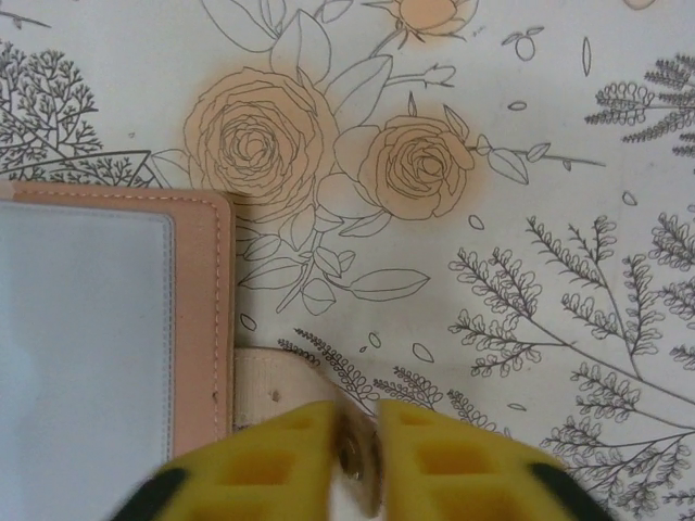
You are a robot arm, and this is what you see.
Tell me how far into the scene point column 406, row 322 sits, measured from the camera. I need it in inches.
4.4 inches
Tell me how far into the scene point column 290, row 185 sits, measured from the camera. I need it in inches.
4.3 inches
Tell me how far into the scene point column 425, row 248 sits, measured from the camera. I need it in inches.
4.3 inches
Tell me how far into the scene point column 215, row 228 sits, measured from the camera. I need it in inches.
4.2 inches
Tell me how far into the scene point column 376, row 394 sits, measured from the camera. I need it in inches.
4.6 inches
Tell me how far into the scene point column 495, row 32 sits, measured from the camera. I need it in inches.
4.0 inches
